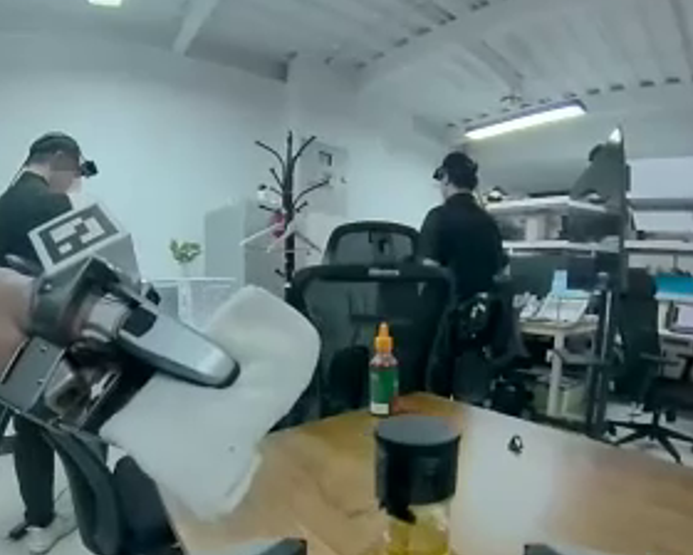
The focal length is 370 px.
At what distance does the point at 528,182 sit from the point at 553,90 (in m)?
1.237

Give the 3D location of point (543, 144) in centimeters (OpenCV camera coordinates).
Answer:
(210.3, -154.9, 380.3)

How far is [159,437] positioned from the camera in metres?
0.215

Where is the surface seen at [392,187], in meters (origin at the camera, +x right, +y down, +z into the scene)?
(0.438, -0.903, 3.745)

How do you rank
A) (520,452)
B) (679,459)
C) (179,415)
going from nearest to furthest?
(179,415), (520,452), (679,459)

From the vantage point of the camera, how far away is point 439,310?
119.3 cm

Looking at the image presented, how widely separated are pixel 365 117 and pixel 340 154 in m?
0.541

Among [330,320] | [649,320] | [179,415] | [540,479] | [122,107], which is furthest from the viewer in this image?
[122,107]

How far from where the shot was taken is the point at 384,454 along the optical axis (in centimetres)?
12.8

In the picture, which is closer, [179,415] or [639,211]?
[179,415]

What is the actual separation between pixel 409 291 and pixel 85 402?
1.004m

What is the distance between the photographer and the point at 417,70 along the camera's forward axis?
332.8 centimetres

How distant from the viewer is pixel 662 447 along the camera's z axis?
5.477 feet

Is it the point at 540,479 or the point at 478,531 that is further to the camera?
the point at 540,479

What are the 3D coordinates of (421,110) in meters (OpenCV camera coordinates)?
(0.785, -1.880, 4.082)

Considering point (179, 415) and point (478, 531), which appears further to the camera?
point (478, 531)

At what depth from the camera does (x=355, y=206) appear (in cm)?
345.9

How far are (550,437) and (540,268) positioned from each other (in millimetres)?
2723

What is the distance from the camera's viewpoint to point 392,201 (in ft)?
12.234

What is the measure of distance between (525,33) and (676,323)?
2.528 m

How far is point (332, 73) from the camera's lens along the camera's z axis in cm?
339.5

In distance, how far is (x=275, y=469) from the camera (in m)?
0.489

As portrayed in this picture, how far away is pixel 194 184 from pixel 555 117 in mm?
2939
